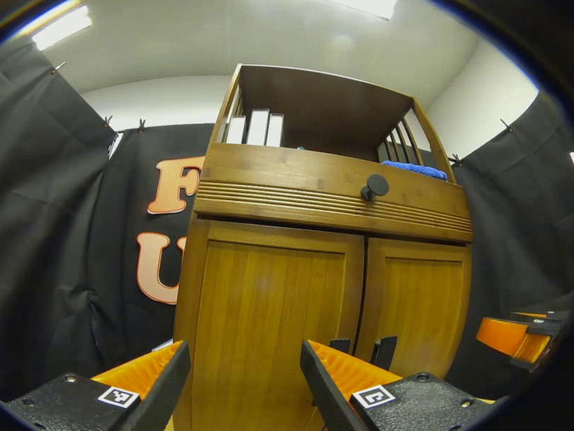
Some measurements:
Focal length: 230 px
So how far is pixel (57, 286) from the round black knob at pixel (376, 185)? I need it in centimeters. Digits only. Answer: 109.2
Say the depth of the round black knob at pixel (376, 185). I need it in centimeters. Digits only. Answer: 32.5
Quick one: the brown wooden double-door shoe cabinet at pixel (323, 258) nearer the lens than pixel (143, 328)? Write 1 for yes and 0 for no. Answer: 1
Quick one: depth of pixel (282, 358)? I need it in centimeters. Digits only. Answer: 27.8
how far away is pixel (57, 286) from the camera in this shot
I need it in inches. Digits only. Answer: 19.7
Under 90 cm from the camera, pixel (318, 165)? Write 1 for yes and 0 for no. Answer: 1
